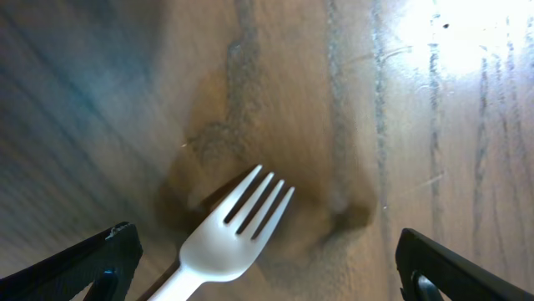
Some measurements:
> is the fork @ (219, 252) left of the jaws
yep
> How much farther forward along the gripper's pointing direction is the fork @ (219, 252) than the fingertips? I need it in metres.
roughly 0.006m
